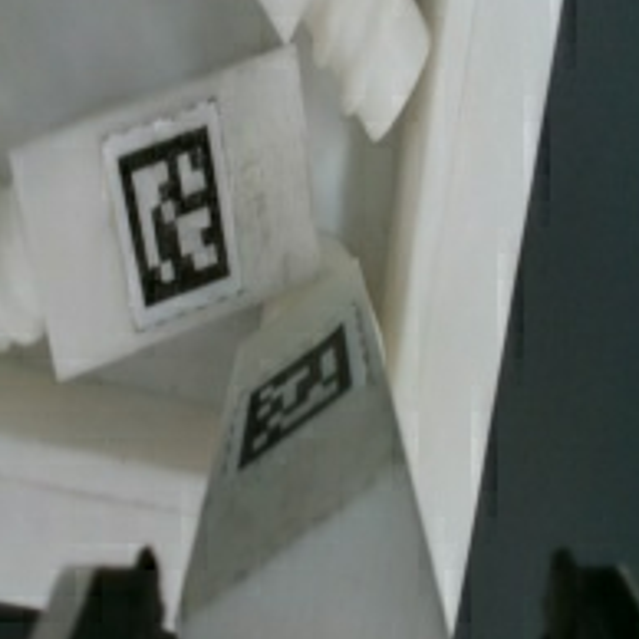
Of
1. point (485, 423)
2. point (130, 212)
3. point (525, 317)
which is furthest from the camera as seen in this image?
point (525, 317)

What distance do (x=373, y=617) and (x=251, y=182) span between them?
2.77 inches

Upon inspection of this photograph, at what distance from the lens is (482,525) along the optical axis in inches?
6.99

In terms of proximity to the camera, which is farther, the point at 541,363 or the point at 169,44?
the point at 541,363

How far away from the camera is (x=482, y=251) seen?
0.428 ft

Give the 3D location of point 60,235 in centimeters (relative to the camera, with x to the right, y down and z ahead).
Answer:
(-5.8, -1.1, 11.7)

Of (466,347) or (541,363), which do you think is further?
(541,363)

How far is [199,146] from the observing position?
0.382 feet

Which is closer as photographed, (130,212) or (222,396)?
(130,212)

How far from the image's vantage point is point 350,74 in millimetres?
122

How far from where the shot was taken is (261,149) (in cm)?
11.7

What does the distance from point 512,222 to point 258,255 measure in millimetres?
63

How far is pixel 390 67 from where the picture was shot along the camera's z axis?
121 mm

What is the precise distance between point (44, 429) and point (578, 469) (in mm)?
165

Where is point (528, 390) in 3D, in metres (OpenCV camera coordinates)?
(0.068, 0.013, 0.171)

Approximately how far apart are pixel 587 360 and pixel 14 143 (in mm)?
177

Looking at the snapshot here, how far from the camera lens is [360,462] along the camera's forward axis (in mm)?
65

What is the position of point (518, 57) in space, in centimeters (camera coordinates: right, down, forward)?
(4.7, -3.5, 12.3)

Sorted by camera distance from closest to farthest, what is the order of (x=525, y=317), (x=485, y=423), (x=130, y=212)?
(x=130, y=212) < (x=485, y=423) < (x=525, y=317)

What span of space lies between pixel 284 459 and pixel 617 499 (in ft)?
0.502

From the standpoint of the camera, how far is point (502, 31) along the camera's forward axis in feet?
0.399

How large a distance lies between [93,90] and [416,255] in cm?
9.0

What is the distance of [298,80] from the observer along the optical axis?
115 millimetres
